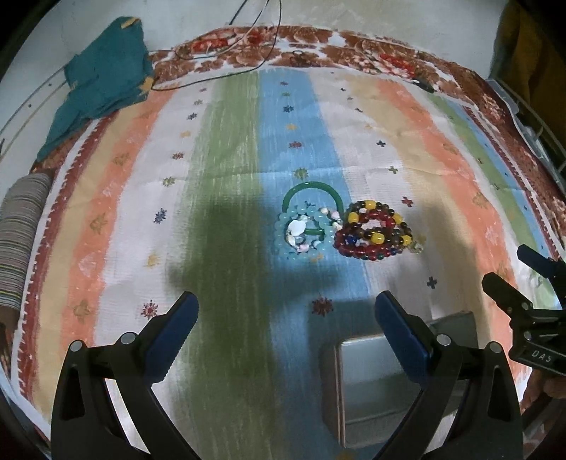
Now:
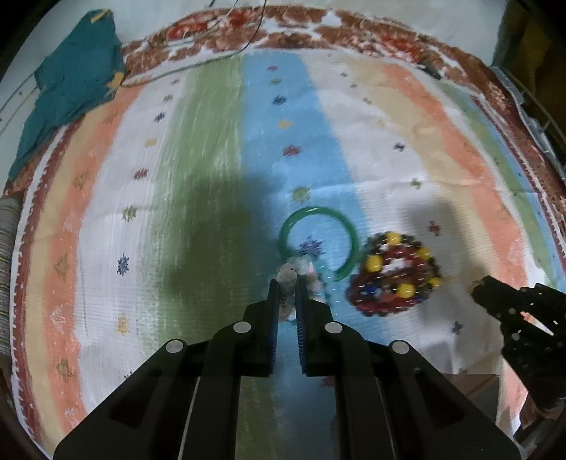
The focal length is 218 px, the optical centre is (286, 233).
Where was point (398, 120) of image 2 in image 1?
[384, 125]
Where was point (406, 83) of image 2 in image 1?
[398, 96]
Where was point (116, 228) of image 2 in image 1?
[157, 191]
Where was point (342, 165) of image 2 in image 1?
[333, 155]
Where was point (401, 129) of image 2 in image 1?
[385, 131]
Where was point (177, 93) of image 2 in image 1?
[206, 99]
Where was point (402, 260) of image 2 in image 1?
[378, 221]
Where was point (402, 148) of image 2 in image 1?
[383, 144]
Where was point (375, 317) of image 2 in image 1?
[355, 260]
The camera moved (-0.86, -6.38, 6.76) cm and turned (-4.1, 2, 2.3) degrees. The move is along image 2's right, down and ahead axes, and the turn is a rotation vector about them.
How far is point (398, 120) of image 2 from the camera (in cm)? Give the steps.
Match in image 1: (384, 125)
Lens distortion: too large to triangulate
Estimated depth ≈ 28.0 cm
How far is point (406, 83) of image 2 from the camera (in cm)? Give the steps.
Match in image 1: (398, 96)
Lens distortion: too large to triangulate
Estimated depth ≈ 35.0 cm
